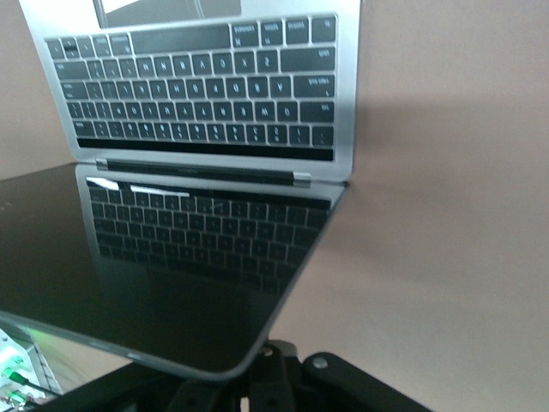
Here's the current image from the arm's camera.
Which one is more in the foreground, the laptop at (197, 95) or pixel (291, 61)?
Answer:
pixel (291, 61)
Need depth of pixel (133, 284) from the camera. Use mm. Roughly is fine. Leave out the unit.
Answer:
144
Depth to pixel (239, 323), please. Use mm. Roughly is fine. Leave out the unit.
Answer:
122
